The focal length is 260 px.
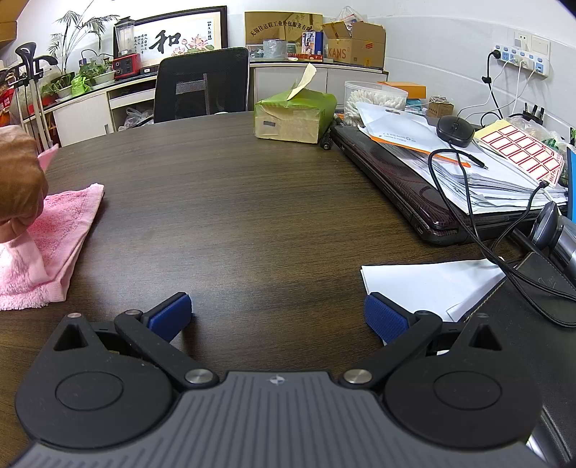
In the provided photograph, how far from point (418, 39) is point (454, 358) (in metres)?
1.570

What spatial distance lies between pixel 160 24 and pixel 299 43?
3.420 ft

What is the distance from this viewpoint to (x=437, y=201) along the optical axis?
0.622 ft

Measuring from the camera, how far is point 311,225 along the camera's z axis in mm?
214

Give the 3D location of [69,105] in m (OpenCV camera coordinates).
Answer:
(-1.230, -0.756, 1.053)

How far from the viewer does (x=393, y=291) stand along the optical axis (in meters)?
0.157

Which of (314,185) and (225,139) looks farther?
(225,139)

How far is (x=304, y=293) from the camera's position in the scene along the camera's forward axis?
6.33 inches

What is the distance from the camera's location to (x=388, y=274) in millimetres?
167

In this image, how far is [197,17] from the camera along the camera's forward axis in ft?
4.462

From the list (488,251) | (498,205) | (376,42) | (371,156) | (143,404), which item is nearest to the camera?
(143,404)

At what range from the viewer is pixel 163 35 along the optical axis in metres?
1.375

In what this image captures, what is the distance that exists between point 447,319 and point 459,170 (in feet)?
0.501

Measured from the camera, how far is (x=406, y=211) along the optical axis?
20.2 centimetres

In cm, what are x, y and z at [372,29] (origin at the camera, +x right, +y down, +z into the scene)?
(56.5, -126.9, 121.3)

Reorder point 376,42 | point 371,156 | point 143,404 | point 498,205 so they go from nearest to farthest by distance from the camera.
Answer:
point 143,404
point 498,205
point 371,156
point 376,42

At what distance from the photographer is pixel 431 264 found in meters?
0.175

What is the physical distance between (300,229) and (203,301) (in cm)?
9.5

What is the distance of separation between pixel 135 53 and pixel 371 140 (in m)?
1.790

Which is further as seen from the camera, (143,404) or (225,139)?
(225,139)

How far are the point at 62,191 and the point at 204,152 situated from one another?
0.213 metres

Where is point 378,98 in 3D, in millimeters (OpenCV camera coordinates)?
(157, -220, 369)

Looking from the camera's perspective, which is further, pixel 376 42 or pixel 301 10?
pixel 301 10
